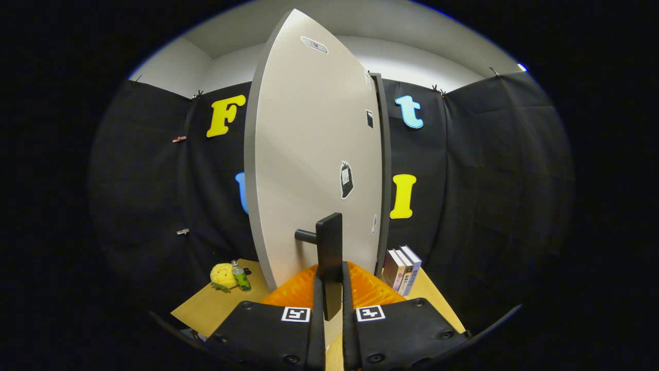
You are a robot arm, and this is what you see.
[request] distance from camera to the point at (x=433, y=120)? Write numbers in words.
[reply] eighty-eight centimetres
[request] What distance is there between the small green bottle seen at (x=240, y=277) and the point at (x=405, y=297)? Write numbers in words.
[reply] seventy centimetres
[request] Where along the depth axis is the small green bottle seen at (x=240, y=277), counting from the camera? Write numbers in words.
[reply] fifty-four centimetres
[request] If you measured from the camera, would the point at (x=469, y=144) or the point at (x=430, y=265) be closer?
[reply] the point at (x=469, y=144)
